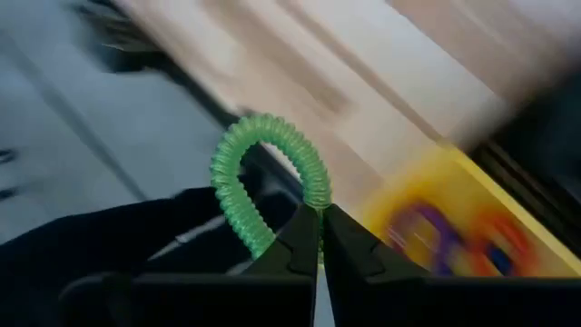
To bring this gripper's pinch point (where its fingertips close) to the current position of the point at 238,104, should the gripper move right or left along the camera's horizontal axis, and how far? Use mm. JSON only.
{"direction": "left", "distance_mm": 57}

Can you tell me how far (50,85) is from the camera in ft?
6.58

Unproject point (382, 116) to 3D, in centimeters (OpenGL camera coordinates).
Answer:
(6.4, 3.4, -20.7)

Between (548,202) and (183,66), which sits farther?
(183,66)

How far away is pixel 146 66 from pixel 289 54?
138mm

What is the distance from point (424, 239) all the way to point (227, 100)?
0.20 metres

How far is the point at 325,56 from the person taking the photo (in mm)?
213

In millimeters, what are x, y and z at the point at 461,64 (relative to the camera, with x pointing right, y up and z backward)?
(102, 61, -175)

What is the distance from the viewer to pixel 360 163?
8.86 inches

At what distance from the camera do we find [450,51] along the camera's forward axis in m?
0.18

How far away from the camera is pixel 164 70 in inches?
11.31

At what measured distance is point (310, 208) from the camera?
10.0cm

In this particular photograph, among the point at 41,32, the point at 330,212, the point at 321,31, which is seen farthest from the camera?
the point at 41,32

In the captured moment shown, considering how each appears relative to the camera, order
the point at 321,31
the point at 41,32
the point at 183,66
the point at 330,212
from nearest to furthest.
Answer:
the point at 330,212, the point at 321,31, the point at 183,66, the point at 41,32

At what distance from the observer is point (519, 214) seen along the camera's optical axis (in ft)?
0.44

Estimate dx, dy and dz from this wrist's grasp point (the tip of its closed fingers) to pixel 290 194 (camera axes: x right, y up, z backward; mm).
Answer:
(-11, -8, -155)

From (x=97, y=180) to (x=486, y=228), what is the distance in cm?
242.6

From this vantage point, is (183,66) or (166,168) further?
(166,168)

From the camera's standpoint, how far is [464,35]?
6.70 inches

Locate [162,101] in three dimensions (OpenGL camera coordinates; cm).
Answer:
(-67.3, 33.5, -153.5)

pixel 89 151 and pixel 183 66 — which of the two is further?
pixel 89 151

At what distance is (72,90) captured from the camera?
189.6cm

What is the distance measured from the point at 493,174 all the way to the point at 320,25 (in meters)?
0.15

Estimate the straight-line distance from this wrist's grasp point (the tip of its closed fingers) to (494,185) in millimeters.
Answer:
88

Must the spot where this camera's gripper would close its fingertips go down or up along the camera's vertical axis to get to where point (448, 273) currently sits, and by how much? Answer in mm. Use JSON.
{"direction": "down", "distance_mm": 59}

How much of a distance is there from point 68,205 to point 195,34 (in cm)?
283.9

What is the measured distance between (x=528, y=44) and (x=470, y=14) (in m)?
0.03
